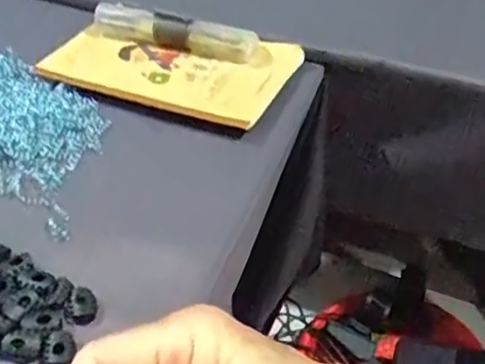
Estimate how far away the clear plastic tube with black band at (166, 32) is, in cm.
57.4
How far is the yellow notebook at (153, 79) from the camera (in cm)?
56.1
